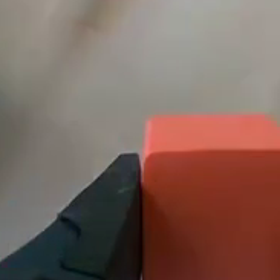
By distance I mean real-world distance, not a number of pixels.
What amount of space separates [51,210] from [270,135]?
153 millimetres

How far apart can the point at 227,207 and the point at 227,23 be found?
15.1 cm

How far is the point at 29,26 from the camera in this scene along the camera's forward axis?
225 mm

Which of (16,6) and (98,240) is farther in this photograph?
(16,6)

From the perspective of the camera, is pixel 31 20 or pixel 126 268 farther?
pixel 31 20

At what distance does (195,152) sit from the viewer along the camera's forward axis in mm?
86

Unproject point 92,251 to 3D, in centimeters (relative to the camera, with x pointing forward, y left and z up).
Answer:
(6.7, 0.6, -1.4)

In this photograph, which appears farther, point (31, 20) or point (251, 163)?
point (31, 20)

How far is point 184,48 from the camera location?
8.80 inches

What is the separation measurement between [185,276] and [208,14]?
15.6cm

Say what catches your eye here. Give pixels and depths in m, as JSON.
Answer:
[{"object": "orange cube", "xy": [221, 205], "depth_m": 0.088}]

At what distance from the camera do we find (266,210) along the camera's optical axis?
8.8 centimetres

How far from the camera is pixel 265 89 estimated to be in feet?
0.73

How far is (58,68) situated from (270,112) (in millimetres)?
98

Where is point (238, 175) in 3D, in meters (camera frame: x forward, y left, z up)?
(0.087, -0.017, -0.006)

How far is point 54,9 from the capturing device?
8.84 inches

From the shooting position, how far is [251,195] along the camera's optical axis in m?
0.09

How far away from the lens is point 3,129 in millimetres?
229
